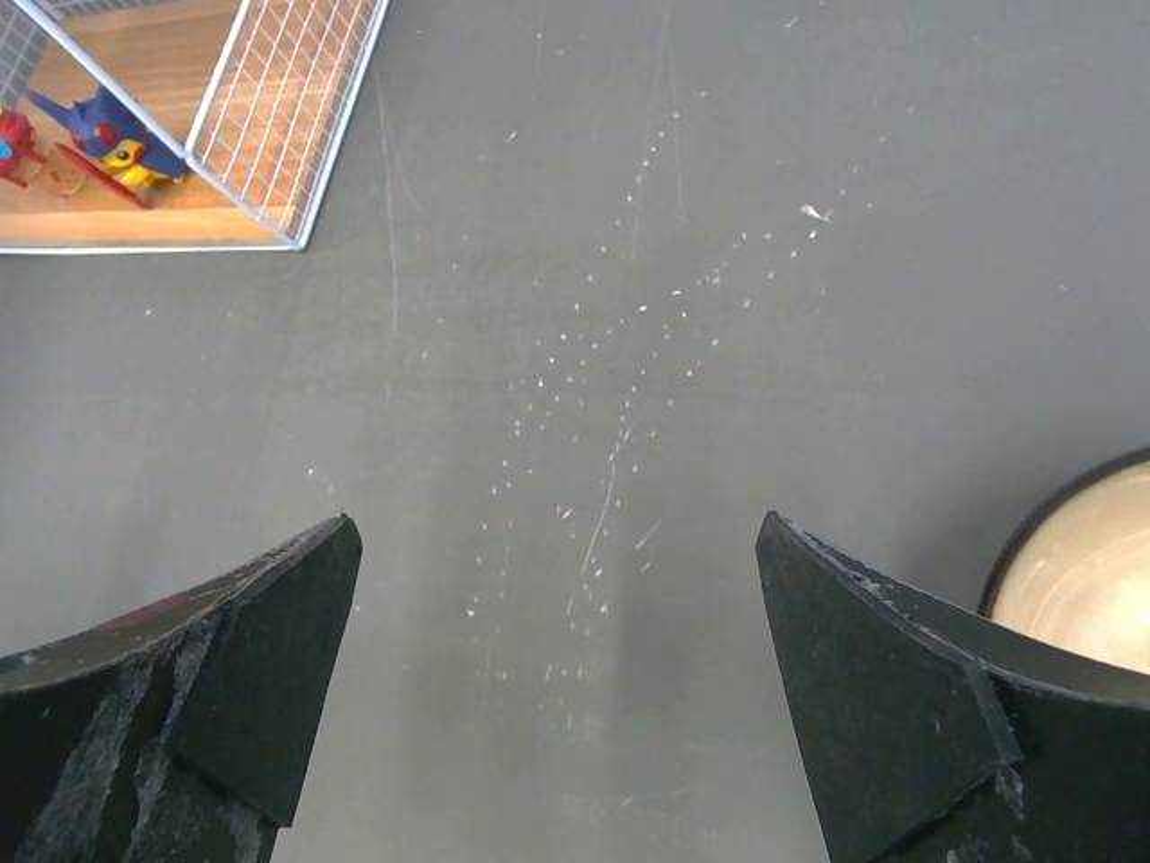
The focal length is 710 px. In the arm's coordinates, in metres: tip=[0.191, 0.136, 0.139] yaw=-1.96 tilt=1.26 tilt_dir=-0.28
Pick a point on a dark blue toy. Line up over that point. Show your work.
Dark blue toy: pixel (105, 130)
Where the gripper would land: (675, 610)
Gap right in the picture ≈ -0.278 m
Gap up in the picture ≈ 0.251 m
Picture right, in the arm's axes = (cos(yaw), sin(yaw)) = (cos(-1.96), sin(-1.96)) = (-0.379, -0.925)
Picture up, in the arm's axes = (-sin(yaw), cos(yaw)) = (0.925, -0.379)
Move = gap right * picture right + gap up * picture up = -0.278 * (-0.379, -0.925) + 0.251 * (0.925, -0.379) = (0.338, 0.162) m
Goal = tip + move = (0.191, 0.136) + (0.338, 0.162) = (0.529, 0.298) m
Length of the move = sqrt(0.338^2 + 0.162^2) = 0.375 m
Lined up to begin with (within 0.02 m)? 0.375 >= 0.02, so no
